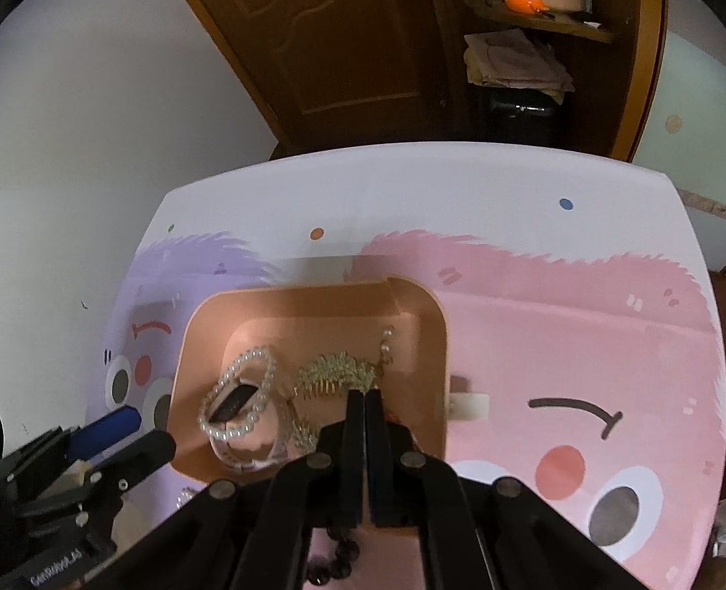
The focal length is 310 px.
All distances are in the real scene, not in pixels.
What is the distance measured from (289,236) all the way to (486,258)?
0.543 ft

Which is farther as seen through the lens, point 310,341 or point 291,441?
point 310,341

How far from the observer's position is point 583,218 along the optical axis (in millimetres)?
198

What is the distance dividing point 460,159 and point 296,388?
0.236 meters

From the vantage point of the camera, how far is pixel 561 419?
147 mm

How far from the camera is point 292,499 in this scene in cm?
6.0

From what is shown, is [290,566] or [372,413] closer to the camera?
[290,566]

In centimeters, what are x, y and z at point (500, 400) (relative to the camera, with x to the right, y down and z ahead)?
(8.3, 6.2, 16.4)

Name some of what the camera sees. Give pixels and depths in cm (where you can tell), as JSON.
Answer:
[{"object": "pearl bracelet", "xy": [239, 392]}, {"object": "pink tray", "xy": [310, 298], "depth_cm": 19.2}, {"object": "black bead bracelet", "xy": [336, 561]}]

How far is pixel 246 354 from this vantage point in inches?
8.74

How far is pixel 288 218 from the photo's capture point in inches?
10.94

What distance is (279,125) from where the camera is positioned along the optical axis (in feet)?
4.344

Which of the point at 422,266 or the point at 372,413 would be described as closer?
the point at 372,413

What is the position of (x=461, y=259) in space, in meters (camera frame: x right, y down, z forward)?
(0.070, -0.026, 0.212)

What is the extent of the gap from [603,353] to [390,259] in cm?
16.7

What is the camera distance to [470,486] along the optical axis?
0.066 metres

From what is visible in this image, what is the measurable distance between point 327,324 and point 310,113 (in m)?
1.364

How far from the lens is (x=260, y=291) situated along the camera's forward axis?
0.619 ft
